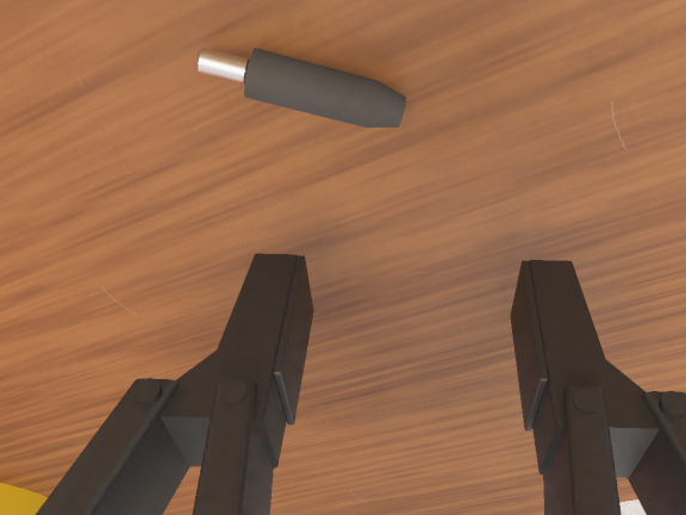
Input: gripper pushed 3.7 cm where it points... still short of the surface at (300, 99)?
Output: No.
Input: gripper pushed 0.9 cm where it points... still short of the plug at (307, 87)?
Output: Yes.
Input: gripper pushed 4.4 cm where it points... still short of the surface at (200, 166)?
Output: No.
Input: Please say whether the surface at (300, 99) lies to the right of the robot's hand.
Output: No.
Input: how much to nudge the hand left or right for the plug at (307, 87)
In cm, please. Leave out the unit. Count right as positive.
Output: -2.2
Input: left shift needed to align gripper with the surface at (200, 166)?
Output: Yes.
